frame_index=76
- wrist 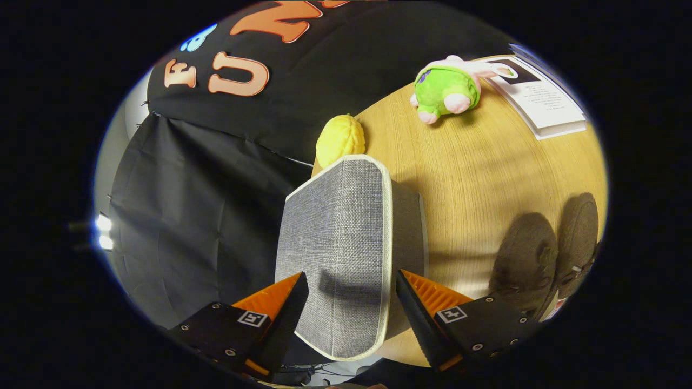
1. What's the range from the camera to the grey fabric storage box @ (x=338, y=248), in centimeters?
around 16 centimeters
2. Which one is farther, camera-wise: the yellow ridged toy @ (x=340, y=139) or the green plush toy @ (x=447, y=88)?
the yellow ridged toy
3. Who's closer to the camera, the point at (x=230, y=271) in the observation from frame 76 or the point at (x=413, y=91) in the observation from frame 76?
the point at (x=413, y=91) in the observation from frame 76
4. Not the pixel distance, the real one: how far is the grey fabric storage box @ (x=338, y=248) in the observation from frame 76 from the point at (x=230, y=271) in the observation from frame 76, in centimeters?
around 90 centimeters
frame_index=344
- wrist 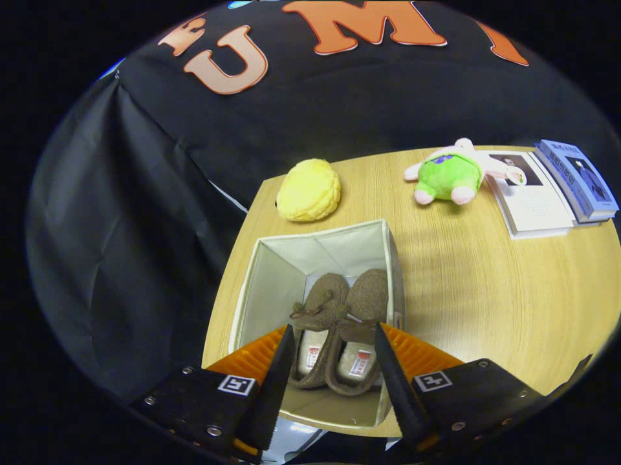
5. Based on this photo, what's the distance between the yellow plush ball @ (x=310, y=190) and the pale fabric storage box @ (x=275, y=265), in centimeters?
around 20 centimeters
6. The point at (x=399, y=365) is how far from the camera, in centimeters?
around 8 centimeters
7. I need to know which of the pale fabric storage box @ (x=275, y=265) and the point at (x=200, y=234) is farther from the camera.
the point at (x=200, y=234)
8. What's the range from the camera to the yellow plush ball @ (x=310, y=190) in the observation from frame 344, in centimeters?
around 43 centimeters
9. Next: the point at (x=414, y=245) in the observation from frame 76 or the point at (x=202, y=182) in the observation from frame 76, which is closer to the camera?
the point at (x=414, y=245) in the observation from frame 76
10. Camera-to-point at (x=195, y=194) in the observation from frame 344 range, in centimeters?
around 80 centimeters
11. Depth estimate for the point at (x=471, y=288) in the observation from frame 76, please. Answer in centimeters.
around 19 centimeters
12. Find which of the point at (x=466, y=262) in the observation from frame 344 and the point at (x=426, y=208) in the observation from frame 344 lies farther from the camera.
the point at (x=426, y=208) in the observation from frame 344
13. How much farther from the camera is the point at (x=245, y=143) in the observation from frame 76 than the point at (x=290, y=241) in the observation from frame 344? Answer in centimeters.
57 centimeters
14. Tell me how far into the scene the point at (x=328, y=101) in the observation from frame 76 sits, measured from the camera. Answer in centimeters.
around 61 centimeters
